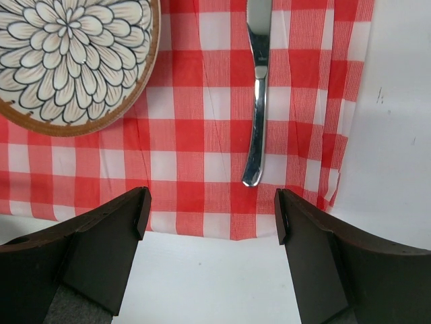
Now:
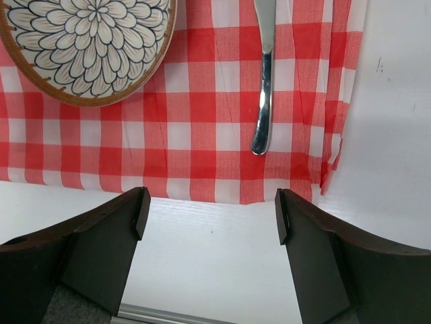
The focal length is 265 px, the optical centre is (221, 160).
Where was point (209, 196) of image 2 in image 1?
[196, 230]
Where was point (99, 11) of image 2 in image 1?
[70, 26]
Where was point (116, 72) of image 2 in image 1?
[91, 96]
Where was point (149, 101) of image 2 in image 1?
[130, 128]
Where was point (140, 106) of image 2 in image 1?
[120, 134]
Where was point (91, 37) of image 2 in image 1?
[62, 55]
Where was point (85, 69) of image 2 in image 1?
[56, 90]
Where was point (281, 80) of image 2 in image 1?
[276, 109]
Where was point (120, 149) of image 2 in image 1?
[97, 179]
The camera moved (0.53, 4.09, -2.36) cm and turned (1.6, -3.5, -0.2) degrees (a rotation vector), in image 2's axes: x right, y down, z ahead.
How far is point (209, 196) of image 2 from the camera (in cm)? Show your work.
Match in image 1: (196, 230)
Lens distortion: small
Without the rotation = (196, 230) rotated by (-1.6, 3.5, 0.2) degrees = (212, 238)
Disparity in y = 238 − 196 = 42 px
Pixels from centre = 238 − 160 = 78 px
Depth = (focal length × move down − pixels from centre × move ahead) ÷ disparity = (265 × 4.09 − 78 × (-2.36)) ÷ 42 = (1083.85 − (-184.08)) ÷ 42 = 1267.93 ÷ 42 = 30.2 cm
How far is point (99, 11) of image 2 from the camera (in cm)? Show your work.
Match in image 1: (70, 26)
Lens distortion: small
Without the rotation = (70, 26) rotated by (-1.6, 3.5, 0.2) degrees = (93, 39)
Disparity in y = 39 − 11 = 28 px
Pixels from centre = 39 − 160 = -121 px
Depth = (focal length × move down − pixels from centre × move ahead) ÷ disparity = (265 × 4.09 − (-121) × (-2.36)) ÷ 28 = (1083.85 − 285.56) ÷ 28 = 798.29 ÷ 28 = 28.5 cm
